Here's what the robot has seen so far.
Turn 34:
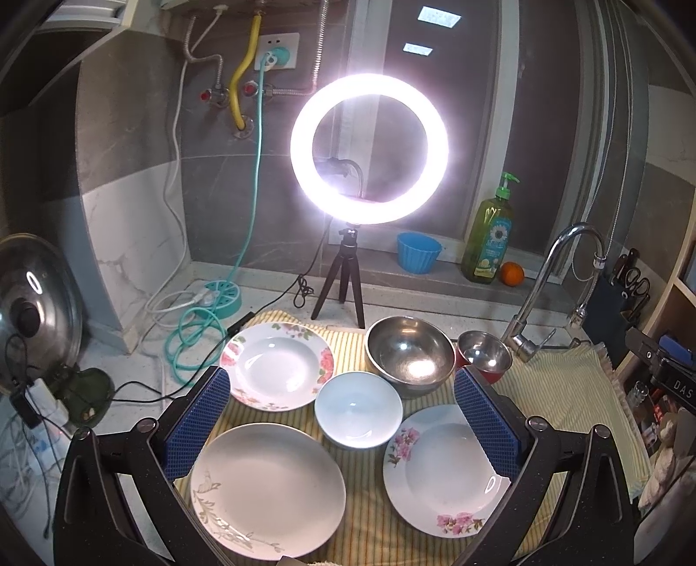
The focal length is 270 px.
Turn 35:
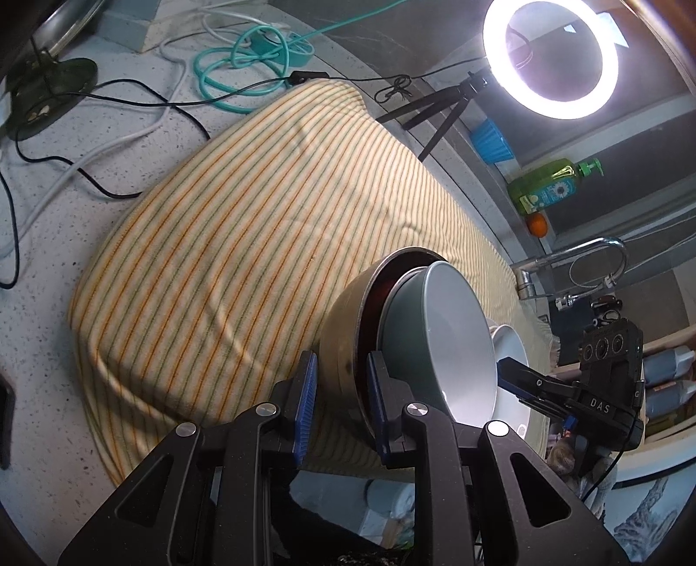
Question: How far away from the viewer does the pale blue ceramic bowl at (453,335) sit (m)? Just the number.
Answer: 0.167

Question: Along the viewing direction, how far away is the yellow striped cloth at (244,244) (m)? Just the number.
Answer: 0.177

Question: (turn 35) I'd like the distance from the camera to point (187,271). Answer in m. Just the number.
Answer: 0.149

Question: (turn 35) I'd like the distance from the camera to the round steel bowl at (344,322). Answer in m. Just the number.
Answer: 0.131

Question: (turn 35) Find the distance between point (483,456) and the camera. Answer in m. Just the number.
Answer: 0.060

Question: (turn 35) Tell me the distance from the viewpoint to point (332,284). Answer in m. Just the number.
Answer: 0.213

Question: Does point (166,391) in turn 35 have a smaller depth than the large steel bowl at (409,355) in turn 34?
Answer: yes

